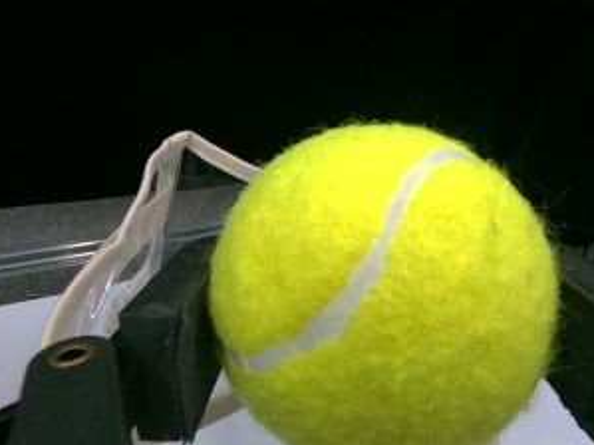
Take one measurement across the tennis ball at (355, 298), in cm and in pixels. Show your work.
Real span ≈ 5.9 cm
Edges: (209, 298), (557, 298)
Apparent span = 557 - 209 = 348 px
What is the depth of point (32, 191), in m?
1.271
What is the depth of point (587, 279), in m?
0.080
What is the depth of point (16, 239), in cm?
121.8
